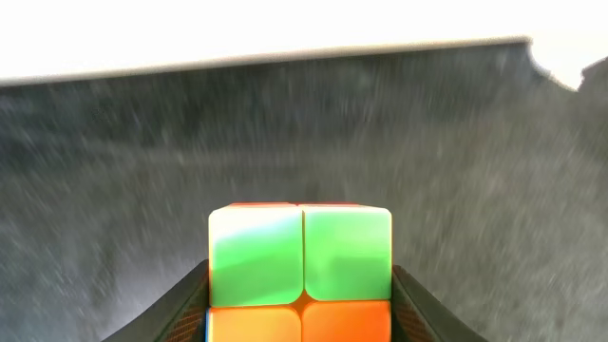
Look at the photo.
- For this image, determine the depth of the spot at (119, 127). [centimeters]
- 21.9 centimeters
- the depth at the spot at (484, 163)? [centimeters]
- 24.4 centimeters
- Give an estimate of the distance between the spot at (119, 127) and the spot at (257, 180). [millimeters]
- 105 millimeters
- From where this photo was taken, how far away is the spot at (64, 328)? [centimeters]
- 18.7 centimeters
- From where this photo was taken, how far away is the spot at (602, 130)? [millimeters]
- 262 millimeters
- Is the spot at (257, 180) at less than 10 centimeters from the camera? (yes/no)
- No
